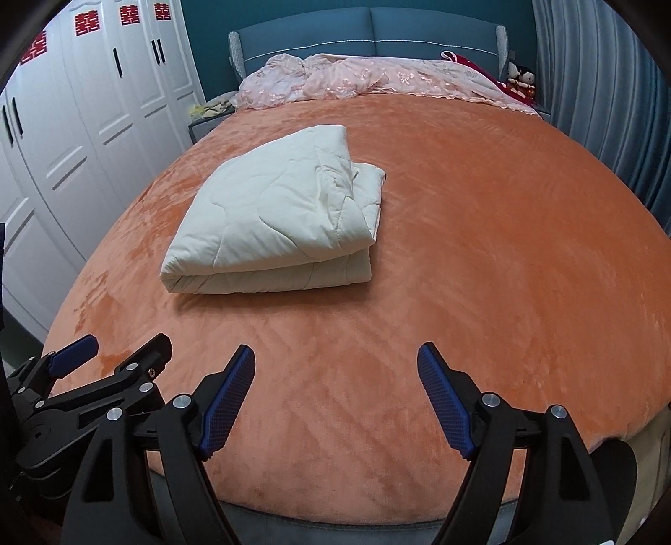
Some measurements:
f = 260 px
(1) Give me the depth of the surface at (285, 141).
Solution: Approx. 34.3 centimeters
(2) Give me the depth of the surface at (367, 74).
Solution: Approx. 101.6 centimeters
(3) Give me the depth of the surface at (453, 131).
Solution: Approx. 61.7 centimeters
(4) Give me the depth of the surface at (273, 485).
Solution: Approx. 16.9 centimeters
